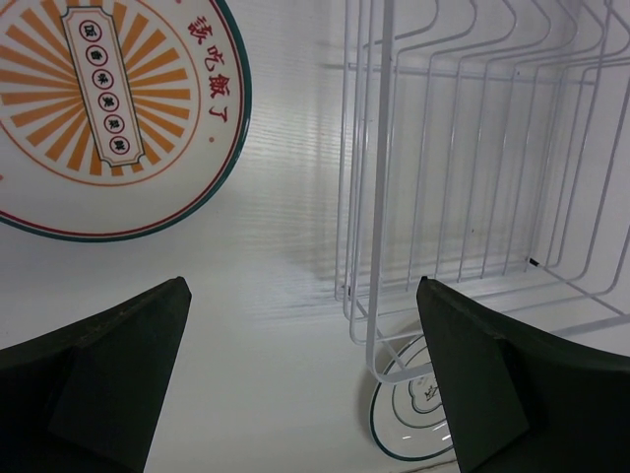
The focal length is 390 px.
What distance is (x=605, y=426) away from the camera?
2.21 inches

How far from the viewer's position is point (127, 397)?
10.1 centimetres

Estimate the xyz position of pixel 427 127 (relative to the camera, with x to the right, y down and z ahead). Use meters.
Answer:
(0.098, -0.099, 0.347)

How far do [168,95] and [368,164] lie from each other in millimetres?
168

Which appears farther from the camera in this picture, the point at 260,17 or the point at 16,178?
the point at 260,17

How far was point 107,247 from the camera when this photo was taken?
0.918 feet

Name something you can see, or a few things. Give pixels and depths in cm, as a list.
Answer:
- orange plate (108, 108): 25.4 cm
- grey-ringed plate (418, 419): 44.7 cm

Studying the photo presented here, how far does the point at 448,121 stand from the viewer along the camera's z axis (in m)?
0.353

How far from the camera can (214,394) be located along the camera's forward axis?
0.345 metres

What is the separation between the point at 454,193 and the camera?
37.8 centimetres

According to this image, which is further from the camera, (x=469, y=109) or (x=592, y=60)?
(x=592, y=60)

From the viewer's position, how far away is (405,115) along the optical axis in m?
0.336

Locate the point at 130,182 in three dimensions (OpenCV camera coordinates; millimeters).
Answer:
(-133, -38, 271)

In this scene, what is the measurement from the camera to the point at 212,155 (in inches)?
11.00

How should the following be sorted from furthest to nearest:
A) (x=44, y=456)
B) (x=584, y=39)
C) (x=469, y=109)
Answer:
(x=584, y=39), (x=469, y=109), (x=44, y=456)

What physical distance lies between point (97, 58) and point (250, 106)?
100 mm

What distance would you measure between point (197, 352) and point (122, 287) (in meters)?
0.084

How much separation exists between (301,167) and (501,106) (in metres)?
0.209
